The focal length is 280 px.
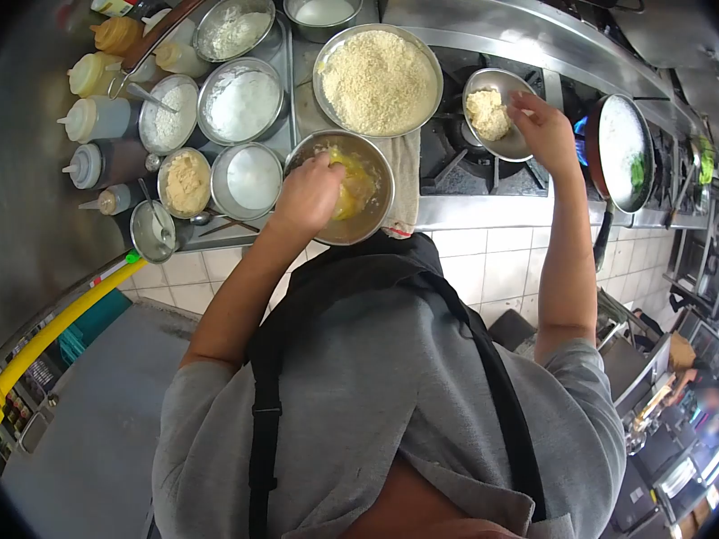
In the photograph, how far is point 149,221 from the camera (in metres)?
0.439

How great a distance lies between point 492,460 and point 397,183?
43.4 cm

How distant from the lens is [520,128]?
0.301 meters

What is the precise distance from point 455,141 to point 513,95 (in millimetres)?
195

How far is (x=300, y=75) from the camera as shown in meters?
0.375

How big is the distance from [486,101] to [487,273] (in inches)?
44.41

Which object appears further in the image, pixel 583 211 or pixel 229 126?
pixel 229 126

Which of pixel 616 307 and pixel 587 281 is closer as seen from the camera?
pixel 587 281

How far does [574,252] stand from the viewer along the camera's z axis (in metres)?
0.276

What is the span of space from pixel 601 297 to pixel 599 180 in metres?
1.113

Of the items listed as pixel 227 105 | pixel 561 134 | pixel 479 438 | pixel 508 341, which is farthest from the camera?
pixel 508 341

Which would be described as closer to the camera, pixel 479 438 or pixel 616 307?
pixel 479 438

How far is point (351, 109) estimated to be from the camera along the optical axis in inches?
15.39

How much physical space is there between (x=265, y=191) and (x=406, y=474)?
0.435 m

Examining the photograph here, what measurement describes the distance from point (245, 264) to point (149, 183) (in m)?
0.263

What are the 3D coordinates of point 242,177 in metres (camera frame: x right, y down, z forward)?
(-0.200, -0.157, 0.425)

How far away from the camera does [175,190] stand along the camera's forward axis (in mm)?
394

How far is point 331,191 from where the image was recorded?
355mm

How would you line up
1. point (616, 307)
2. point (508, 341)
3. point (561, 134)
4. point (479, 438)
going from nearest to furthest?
point (479, 438)
point (561, 134)
point (616, 307)
point (508, 341)

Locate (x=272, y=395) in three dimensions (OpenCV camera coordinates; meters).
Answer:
(-0.066, 0.096, 0.189)

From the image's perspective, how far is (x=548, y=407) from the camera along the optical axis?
0.162 meters

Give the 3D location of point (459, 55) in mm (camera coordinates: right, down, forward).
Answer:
(185, -402, 378)

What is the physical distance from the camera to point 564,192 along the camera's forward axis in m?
0.272
